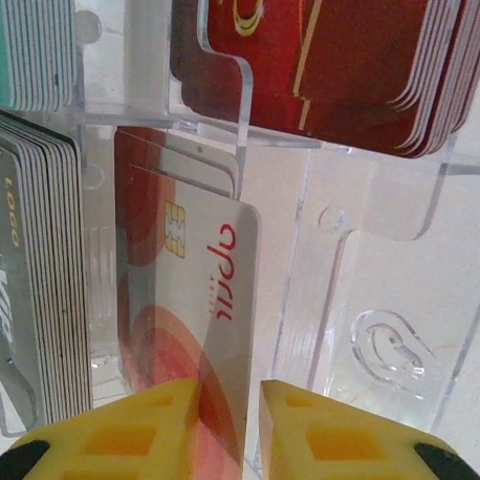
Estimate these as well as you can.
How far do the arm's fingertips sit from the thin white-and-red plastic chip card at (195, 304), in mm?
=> The gap from the gripper tips to the thin white-and-red plastic chip card at (195, 304) is around 25 millimetres.
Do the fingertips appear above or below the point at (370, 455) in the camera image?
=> In the camera image, the fingertips are above the point at (370, 455).
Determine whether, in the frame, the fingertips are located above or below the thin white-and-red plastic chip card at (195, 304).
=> In the frame, the fingertips are below the thin white-and-red plastic chip card at (195, 304).
